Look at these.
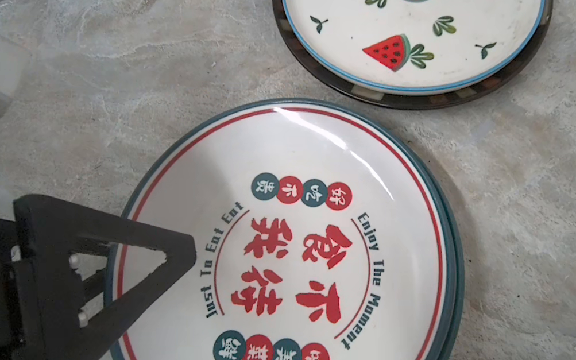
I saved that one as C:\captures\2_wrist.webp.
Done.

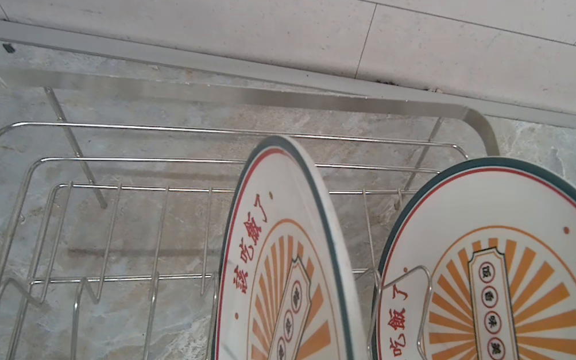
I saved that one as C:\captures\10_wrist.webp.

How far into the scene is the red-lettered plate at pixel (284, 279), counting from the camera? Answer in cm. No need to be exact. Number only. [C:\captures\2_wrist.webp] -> 24
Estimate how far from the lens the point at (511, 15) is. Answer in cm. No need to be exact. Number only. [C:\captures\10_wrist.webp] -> 34
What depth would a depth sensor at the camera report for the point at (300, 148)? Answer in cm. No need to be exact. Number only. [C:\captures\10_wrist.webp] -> 12
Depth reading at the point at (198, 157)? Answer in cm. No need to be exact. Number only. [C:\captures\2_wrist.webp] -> 27
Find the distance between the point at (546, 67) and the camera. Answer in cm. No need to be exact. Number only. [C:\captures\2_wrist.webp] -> 28
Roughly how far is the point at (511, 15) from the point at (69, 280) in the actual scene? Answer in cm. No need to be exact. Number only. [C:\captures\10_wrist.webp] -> 42
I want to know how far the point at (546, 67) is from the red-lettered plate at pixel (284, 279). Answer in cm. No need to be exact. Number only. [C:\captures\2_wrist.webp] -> 25
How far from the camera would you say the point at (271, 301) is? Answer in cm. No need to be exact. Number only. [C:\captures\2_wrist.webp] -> 24
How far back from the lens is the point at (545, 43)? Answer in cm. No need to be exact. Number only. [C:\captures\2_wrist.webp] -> 29
